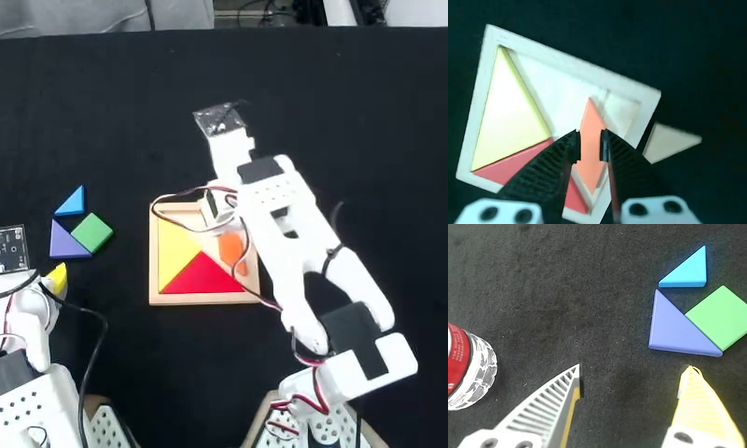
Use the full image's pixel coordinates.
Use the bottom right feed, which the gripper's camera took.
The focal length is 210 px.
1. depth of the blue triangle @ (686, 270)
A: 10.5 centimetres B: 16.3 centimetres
B
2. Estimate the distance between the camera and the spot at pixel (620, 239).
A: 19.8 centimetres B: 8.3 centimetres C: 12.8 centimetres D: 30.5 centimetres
A
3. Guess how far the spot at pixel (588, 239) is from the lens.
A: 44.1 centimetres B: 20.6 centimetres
B
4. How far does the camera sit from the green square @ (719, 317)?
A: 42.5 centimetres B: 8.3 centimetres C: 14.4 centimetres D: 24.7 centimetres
C
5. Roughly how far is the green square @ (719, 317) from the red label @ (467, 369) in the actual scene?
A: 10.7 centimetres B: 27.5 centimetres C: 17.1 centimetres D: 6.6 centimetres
C
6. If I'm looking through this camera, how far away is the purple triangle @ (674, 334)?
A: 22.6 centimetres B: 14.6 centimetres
B
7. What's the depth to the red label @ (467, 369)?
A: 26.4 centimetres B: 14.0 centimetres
B
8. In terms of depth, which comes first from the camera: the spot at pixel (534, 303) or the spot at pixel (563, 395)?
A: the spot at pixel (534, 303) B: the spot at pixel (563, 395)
B
